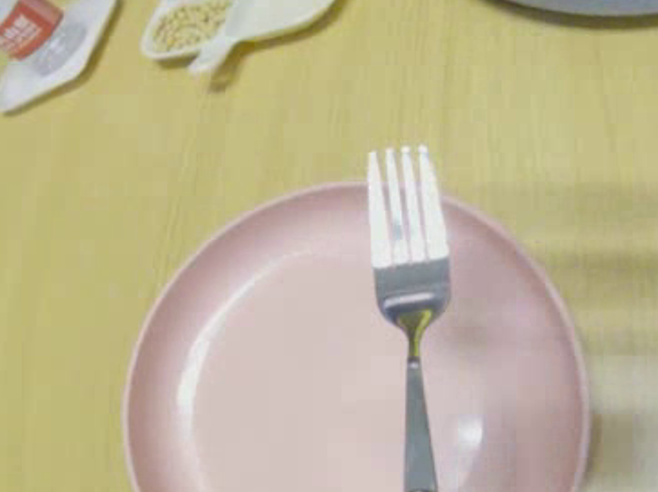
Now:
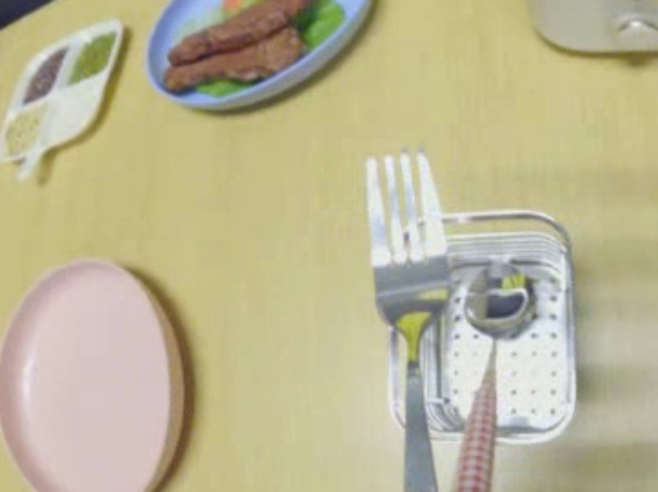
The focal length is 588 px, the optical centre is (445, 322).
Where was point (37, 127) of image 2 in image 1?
[217, 18]
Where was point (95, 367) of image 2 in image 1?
[346, 373]
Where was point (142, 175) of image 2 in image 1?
[435, 82]
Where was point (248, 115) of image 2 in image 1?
[616, 29]
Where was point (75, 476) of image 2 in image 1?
out of view
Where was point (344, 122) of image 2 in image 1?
out of view
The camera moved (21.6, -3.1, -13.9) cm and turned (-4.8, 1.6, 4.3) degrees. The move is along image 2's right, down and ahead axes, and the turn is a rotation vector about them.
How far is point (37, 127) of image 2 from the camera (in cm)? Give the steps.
Same point in image 1: (217, 18)
Lens distortion: too large to triangulate
Depth by eye ≈ 43.2 cm
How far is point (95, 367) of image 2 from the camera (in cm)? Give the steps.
Same point in image 1: (346, 373)
Lens distortion: too large to triangulate
Depth by eye ≈ 38.3 cm
